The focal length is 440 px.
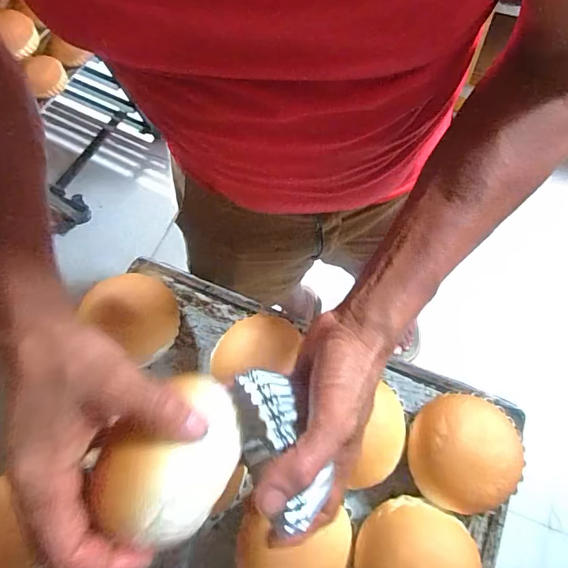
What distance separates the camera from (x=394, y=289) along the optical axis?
0.952 feet

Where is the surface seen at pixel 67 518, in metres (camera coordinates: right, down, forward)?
(-0.109, 0.117, 0.254)

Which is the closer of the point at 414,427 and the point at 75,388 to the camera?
the point at 75,388

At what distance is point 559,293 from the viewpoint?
1651mm

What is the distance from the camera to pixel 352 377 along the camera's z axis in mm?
274

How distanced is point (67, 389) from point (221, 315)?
0.255 m

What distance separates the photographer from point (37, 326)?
266 mm

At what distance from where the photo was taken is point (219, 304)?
0.505 m

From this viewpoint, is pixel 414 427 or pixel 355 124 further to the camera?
pixel 414 427

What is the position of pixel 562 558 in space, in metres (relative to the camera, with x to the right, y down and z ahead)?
(0.613, 0.590, 0.984)

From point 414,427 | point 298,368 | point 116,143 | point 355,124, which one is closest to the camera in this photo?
point 355,124

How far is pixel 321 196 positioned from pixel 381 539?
0.925ft

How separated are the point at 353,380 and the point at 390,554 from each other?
17.9cm

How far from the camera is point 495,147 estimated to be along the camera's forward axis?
26.6 cm

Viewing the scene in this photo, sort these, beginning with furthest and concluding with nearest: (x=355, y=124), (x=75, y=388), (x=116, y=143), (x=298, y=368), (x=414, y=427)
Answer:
(x=116, y=143) > (x=414, y=427) > (x=298, y=368) > (x=355, y=124) > (x=75, y=388)

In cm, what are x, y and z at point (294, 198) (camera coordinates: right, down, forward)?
(1.0, -7.6, 37.8)

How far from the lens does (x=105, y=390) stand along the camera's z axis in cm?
25.0

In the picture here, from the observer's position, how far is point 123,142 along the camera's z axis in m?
1.361

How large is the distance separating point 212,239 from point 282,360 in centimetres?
20.7

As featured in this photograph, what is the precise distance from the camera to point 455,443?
1.215 ft

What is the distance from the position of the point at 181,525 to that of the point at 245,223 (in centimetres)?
32.9

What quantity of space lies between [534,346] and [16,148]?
1700 millimetres

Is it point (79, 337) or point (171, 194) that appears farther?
point (171, 194)
